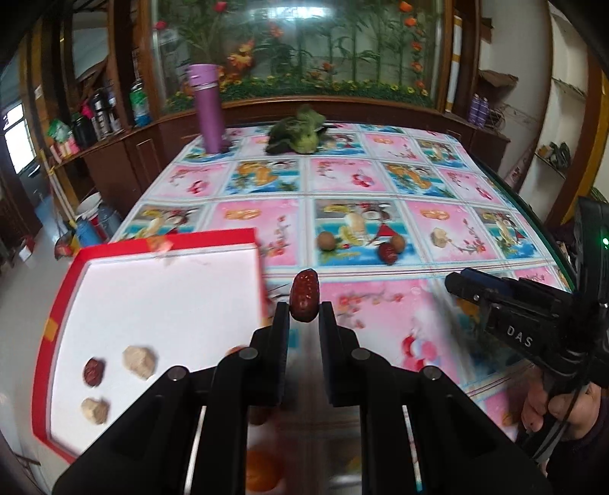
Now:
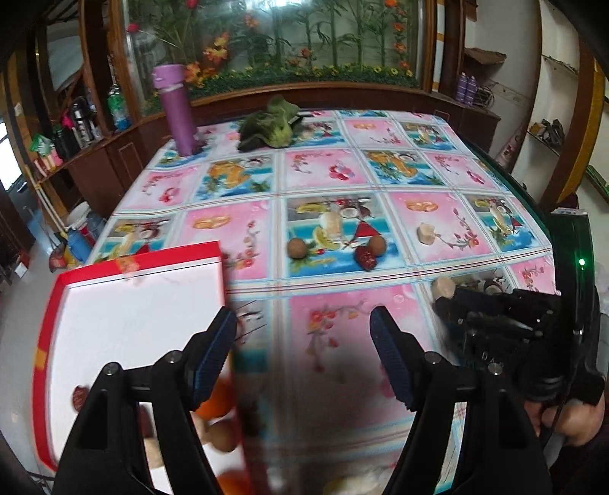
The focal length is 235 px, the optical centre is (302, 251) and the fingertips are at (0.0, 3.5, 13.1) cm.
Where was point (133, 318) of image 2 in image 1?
[161, 295]
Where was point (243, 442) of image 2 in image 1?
[273, 416]
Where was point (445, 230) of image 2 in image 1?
[456, 236]
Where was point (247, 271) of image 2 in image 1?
[279, 258]
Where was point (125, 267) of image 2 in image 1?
[156, 246]
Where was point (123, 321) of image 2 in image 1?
[149, 297]
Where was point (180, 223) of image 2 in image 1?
[210, 213]
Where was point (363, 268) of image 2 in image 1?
[385, 263]
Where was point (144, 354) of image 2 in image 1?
[169, 329]
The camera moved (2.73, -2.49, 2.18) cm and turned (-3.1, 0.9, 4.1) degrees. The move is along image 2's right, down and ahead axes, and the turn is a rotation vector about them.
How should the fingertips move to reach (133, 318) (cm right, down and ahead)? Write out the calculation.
In image 1: (161, 295)
Lens distortion: too large to triangulate
Depth by eye ~ 19.0 cm
Right of the camera ~ -17.5 cm
Down from the camera ~ 7.0 cm
From the fingertips = (right, down, depth) - fingertips = (-17.5, 7.0, 19.0) - (0.0, 3.5, 13.1) = (-17.5, 3.5, 5.9) cm
Would the fingertips close on that exact spot? no
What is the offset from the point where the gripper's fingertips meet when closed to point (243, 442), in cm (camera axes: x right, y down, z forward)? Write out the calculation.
In image 1: (273, 416)
Lens distortion: too large to triangulate
Depth by eye ~ 12.0 cm
Right of the camera ~ -4.2 cm
Down from the camera ~ 13.4 cm
From the fingertips = (right, down, depth) - fingertips = (-4.2, 13.4, 12.0) - (0.0, 3.5, 13.1) = (-4.2, 9.9, -1.1) cm
Would the fingertips close on that exact spot? no
